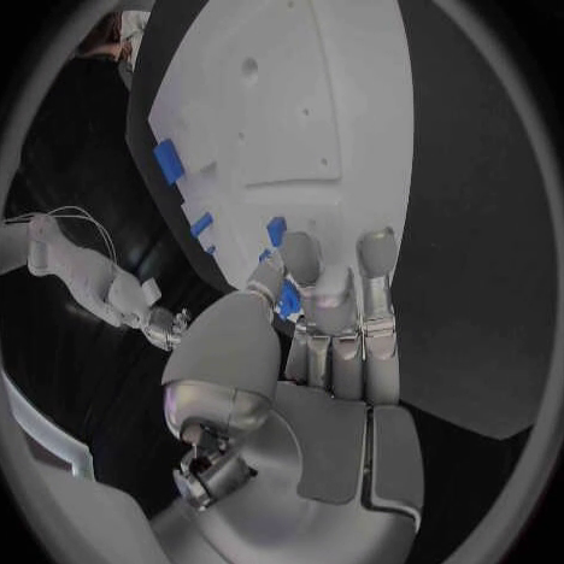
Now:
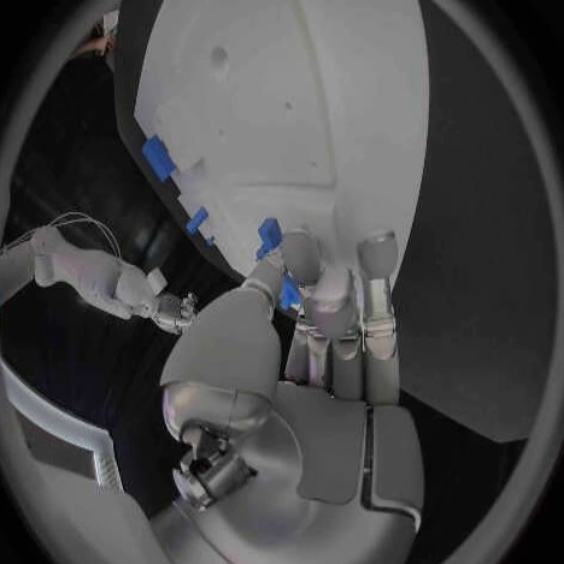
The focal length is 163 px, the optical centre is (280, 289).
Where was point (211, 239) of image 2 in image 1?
[211, 249]
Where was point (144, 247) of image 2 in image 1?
[136, 262]
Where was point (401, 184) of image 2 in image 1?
[396, 176]
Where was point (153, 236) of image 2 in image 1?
[146, 253]
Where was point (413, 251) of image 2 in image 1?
[409, 238]
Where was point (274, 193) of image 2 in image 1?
[283, 193]
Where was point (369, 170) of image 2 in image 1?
[369, 166]
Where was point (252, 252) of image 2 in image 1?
[254, 259]
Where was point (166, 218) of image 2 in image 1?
[162, 234]
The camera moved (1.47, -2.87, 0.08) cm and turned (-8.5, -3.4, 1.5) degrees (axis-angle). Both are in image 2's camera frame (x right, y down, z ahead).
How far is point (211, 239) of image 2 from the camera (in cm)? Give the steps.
Same point in image 1: (211, 249)
Lens distortion: too large to triangulate
Depth by eye ≈ 29.6 cm
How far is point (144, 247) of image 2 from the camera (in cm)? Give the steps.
Same point in image 1: (136, 262)
Lens distortion: too large to triangulate
Depth by eye ≈ 90.5 cm
